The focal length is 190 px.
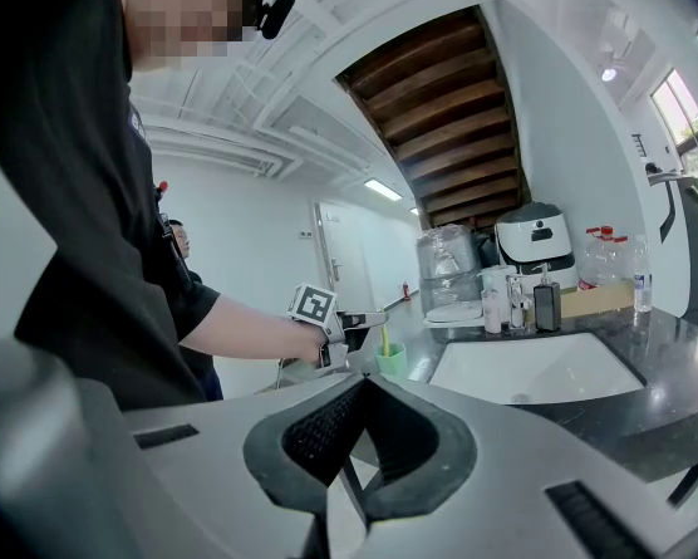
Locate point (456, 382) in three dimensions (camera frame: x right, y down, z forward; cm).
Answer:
(24.9, 24.4, 37.1)

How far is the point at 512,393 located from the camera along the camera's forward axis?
30.4 centimetres

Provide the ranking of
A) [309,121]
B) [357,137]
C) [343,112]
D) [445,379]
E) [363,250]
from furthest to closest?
[363,250] → [357,137] → [309,121] → [343,112] → [445,379]

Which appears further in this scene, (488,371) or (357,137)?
(357,137)

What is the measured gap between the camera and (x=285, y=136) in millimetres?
1641

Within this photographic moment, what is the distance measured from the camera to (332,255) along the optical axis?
9.007 feet

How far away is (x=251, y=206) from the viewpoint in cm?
195.7

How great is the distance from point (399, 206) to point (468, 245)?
3918mm

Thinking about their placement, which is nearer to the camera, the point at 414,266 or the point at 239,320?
the point at 239,320

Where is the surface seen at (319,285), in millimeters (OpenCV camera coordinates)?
(-397, 84, 2542)

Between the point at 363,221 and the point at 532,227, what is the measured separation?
9.243ft

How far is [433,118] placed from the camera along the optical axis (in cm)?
131.3

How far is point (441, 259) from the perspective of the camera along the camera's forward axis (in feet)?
4.807

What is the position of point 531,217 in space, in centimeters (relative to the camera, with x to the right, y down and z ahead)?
(129.5, -45.4, 97.7)

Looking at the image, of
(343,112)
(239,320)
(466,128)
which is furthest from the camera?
(343,112)

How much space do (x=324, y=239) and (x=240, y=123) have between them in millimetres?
1733

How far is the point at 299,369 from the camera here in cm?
176.5

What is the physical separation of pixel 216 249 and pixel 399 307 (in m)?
3.143

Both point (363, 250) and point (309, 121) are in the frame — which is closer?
point (309, 121)

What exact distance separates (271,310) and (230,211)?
113.3 centimetres

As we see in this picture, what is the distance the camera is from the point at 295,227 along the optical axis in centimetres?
237.6

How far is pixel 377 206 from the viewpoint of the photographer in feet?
13.045

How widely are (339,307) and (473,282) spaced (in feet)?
5.918
